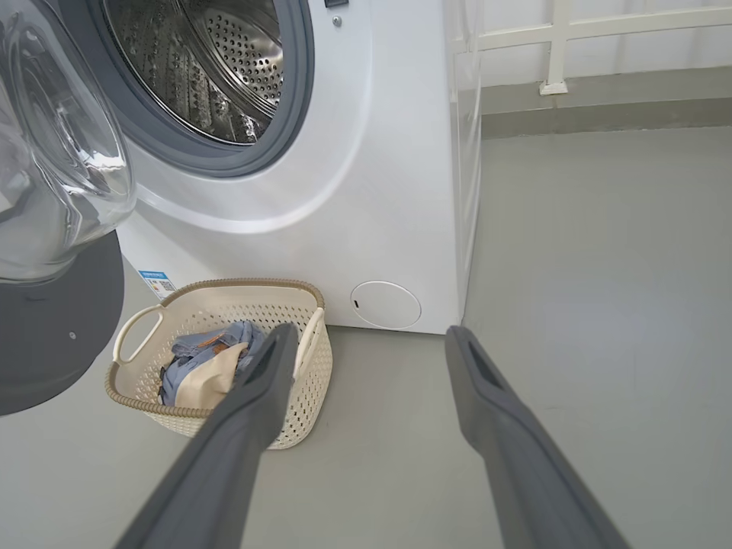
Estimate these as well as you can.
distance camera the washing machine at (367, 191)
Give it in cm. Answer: 43.4 centimetres
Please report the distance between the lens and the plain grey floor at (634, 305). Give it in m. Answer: 0.576 metres
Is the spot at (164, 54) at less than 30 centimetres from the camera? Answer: Nope
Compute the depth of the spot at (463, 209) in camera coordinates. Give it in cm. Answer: 48.5 centimetres
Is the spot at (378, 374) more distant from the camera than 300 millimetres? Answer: Yep
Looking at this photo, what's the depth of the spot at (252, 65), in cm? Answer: 70.3 centimetres
